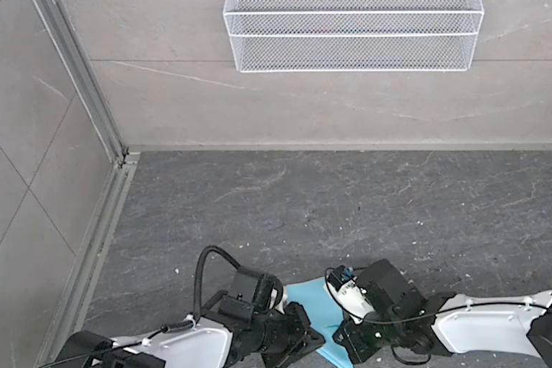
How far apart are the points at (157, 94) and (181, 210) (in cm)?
26.2
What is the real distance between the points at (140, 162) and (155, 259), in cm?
28.8
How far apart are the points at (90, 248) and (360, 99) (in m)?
0.661
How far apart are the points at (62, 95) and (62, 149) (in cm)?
10.7
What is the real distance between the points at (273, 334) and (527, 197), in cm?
65.2
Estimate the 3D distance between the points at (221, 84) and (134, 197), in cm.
31.1
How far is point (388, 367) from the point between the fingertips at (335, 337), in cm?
10.4
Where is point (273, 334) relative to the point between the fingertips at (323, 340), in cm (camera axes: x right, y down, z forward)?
-7.0, -4.2, -11.4
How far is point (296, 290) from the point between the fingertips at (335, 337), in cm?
14.2
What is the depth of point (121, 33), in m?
1.042
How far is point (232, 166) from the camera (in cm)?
120.2
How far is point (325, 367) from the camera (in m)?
0.900
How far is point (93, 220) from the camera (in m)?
1.172
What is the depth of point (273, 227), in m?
1.096
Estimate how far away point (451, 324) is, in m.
0.663
